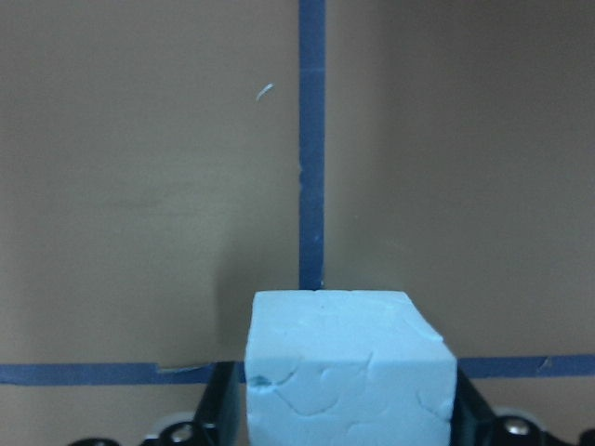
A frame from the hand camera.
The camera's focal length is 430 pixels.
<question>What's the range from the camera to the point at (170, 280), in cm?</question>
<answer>17.4 centimeters.</answer>
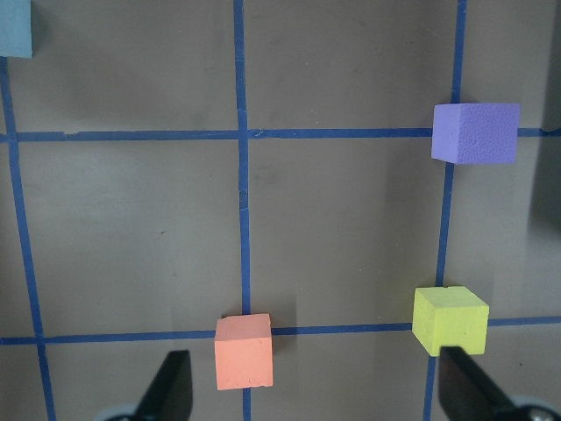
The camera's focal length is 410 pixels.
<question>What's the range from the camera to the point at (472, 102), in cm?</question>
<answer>45.5 centimeters.</answer>
